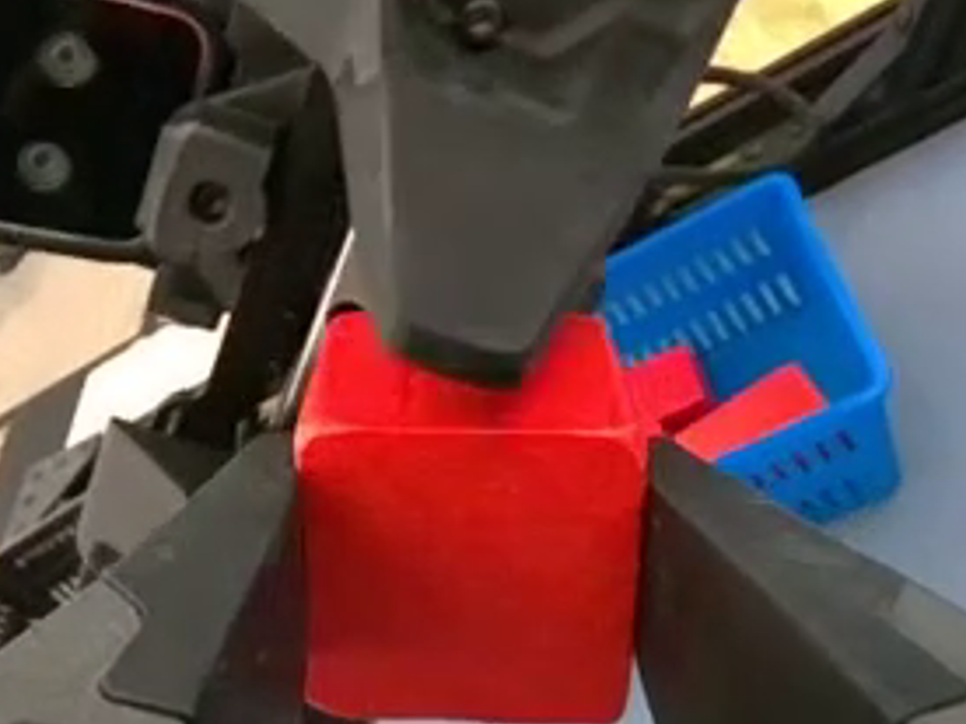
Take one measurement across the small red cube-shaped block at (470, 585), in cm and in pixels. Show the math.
Physical size: about 3.2 cm
Endpoints: (470, 386), (470, 718)
Size in the image = 718 - 386 = 332 px
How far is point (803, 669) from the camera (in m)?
0.069
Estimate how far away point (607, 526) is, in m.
0.097
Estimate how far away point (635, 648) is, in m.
0.100
